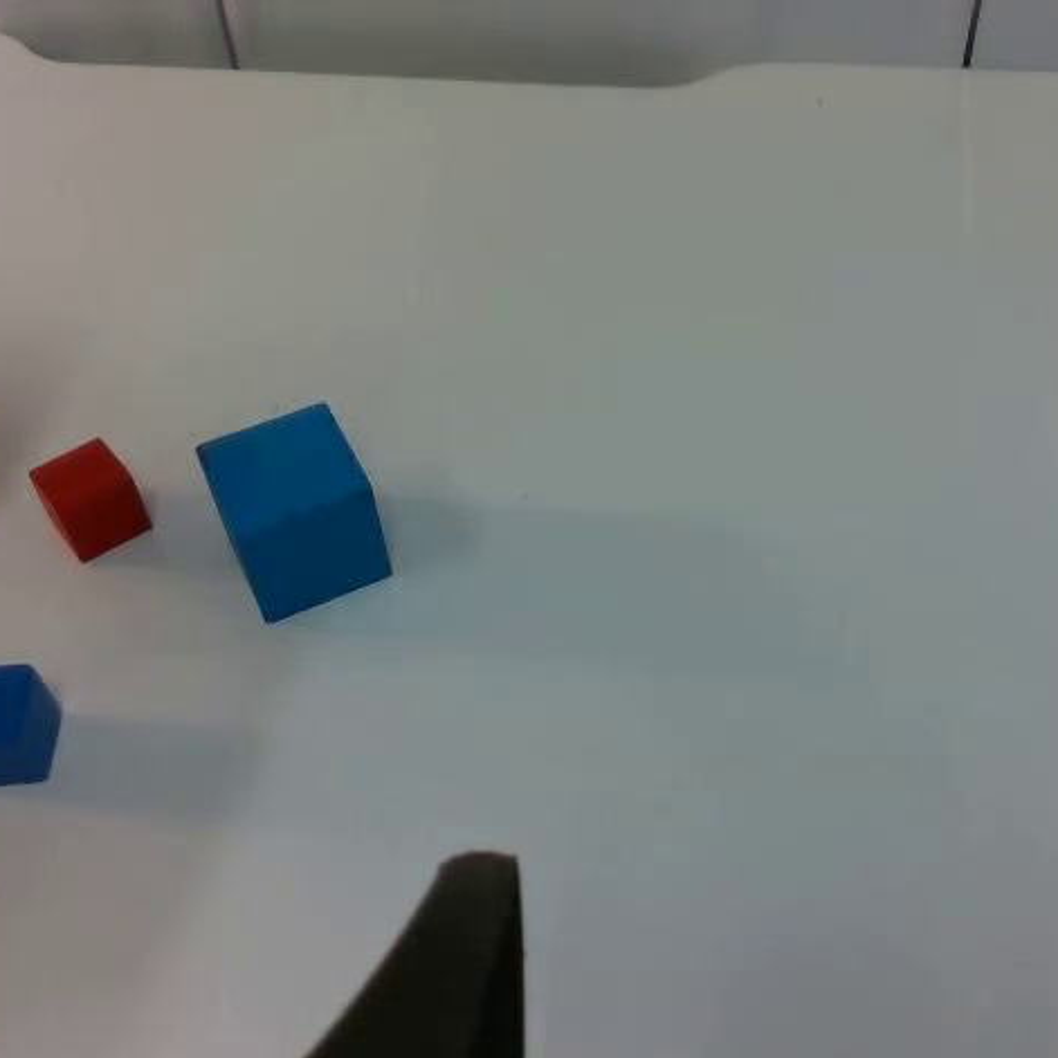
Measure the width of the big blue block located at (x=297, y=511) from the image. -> About 5.0 cm.
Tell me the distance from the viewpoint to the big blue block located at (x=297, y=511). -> About 46.3 cm.
